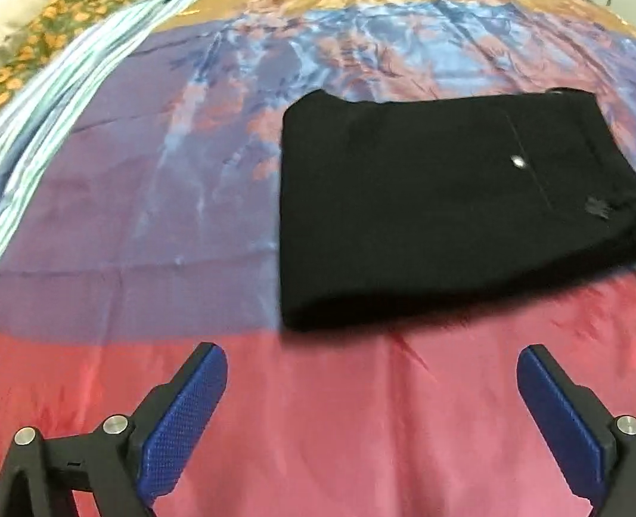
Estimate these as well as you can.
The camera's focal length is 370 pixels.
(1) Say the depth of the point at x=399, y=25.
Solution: 49.5 centimetres
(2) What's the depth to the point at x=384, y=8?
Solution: 56.8 centimetres
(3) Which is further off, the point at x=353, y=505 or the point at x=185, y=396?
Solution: the point at x=353, y=505
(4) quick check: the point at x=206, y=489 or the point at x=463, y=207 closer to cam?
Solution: the point at x=206, y=489
